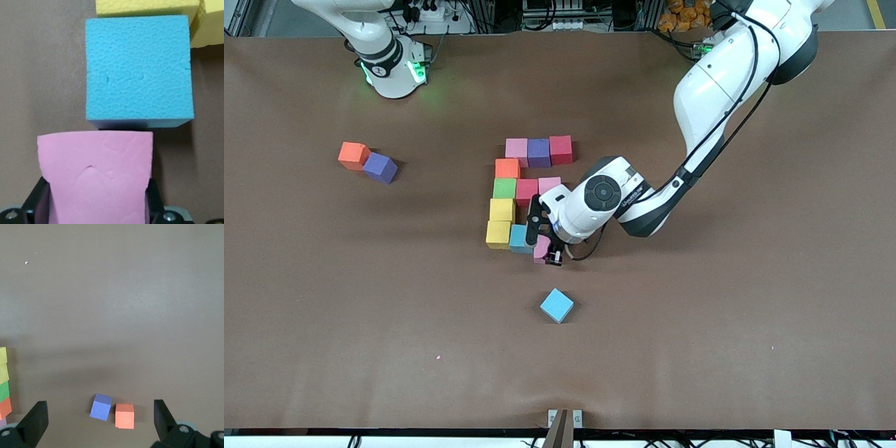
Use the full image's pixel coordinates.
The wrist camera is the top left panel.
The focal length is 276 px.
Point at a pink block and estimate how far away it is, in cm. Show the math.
Location: (95, 191)
Opposite edges: (51, 193), (145, 193)
Apparent size = 145 - 51 = 94 px
True size ≈ 4.9 cm
Distance from the camera = focal length × true size / apparent size = 276 × 4.9 / 94 = 14.4 cm
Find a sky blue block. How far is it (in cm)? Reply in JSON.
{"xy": [138, 70], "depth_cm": 15.0}
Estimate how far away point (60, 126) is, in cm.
21.0
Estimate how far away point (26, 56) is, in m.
0.224
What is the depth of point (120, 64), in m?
0.151
